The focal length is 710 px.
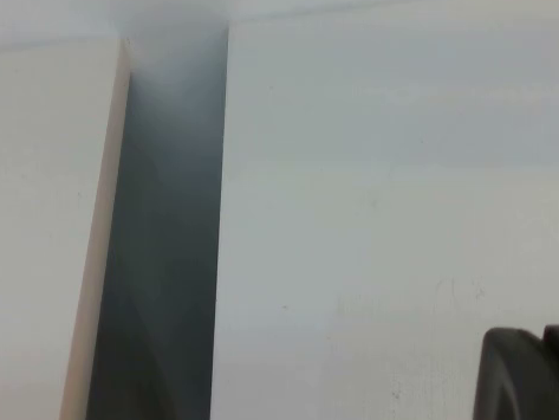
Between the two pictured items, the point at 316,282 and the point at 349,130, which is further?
the point at 349,130

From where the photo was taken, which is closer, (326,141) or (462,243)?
(462,243)

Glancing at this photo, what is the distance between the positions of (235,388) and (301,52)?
307 millimetres

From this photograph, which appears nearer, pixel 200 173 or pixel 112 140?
pixel 112 140

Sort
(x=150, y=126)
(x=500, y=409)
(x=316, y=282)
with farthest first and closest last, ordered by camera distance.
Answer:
(x=150, y=126), (x=316, y=282), (x=500, y=409)

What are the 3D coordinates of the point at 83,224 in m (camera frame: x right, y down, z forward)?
(-0.119, 0.009, 0.428)

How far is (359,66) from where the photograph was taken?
0.52 m

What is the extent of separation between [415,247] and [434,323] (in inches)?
2.00

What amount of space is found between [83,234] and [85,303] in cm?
4.8

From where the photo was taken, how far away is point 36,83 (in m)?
0.56

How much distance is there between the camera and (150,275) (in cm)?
78.8

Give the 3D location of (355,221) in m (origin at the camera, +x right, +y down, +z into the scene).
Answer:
(0.041, 0.006, 0.389)

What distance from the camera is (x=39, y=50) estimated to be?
608mm

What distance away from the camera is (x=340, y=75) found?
0.51 metres

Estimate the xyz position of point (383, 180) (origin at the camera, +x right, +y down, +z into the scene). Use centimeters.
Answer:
(6.0, -1.7, 41.4)

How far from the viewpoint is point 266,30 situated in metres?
0.58

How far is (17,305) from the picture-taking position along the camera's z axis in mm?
383

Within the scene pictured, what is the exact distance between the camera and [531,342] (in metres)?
0.10

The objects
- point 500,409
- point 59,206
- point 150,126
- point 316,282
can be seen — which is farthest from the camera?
point 150,126

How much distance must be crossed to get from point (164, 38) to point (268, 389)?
1.233 ft

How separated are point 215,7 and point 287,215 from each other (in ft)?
0.84

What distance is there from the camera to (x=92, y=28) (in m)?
0.59

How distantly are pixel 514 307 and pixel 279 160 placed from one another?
6.69 inches
